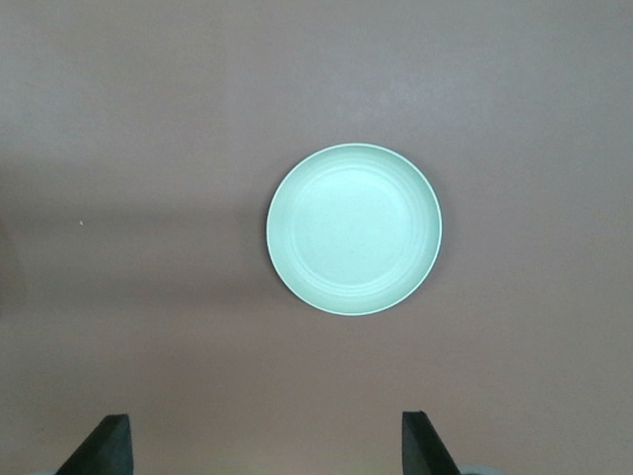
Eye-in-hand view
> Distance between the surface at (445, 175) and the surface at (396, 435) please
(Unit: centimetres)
38.2 cm.
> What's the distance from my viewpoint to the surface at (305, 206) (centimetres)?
59.8 cm.
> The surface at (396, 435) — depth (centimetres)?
67.2 cm.
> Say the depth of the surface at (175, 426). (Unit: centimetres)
67.4 cm.
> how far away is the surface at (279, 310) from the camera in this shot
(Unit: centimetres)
63.6 cm.
